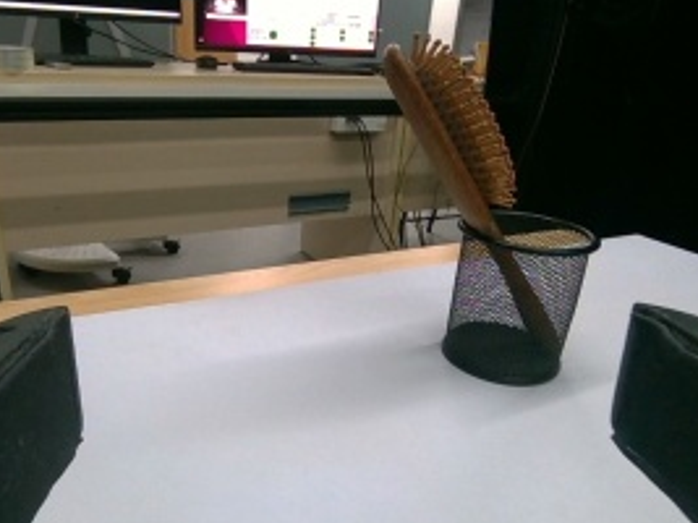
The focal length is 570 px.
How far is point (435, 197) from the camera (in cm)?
189.9
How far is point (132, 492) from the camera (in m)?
0.278
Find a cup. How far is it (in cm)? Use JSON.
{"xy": [524, 270], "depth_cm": 35.1}
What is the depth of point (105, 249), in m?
2.046
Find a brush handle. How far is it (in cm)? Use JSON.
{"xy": [422, 116], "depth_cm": 32.9}
